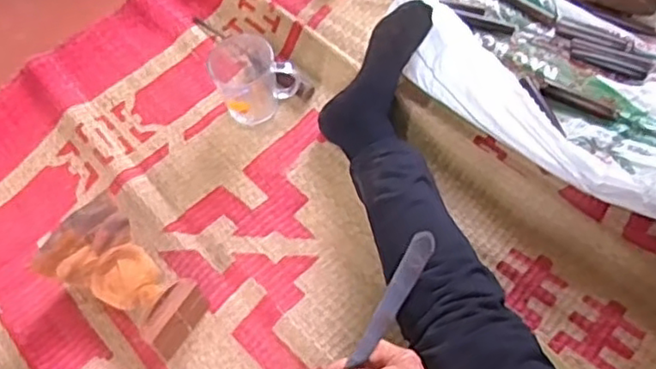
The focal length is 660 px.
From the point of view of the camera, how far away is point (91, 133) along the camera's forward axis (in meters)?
0.901

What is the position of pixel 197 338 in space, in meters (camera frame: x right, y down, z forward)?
(-0.149, 0.176, 0.763)

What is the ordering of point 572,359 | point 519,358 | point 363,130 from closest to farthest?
point 519,358
point 572,359
point 363,130

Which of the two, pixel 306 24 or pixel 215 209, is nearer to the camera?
pixel 215 209

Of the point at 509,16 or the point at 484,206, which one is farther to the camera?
the point at 509,16

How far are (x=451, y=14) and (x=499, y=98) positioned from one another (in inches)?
4.86

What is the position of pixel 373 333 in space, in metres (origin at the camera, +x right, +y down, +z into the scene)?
(0.042, 0.139, 0.628)

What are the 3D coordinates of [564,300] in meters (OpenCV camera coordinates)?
(0.264, 0.129, 0.749)

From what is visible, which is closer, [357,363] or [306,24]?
[357,363]

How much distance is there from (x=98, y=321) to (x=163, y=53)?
0.403m

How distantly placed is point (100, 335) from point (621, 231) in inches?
24.53

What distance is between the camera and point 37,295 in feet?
2.576

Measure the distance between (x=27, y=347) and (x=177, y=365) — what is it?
173 millimetres

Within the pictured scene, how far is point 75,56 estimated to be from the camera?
971mm

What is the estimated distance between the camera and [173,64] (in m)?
0.961

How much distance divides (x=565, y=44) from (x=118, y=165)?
2.100 feet

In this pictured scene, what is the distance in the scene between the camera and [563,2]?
36.30 inches

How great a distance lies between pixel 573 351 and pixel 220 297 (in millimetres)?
399

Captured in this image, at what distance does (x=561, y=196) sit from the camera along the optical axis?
0.829m

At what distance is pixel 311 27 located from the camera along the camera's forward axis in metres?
0.954

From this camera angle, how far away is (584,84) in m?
0.883

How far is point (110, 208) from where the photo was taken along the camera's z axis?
2.516ft

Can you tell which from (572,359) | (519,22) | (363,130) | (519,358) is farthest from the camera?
(519,22)
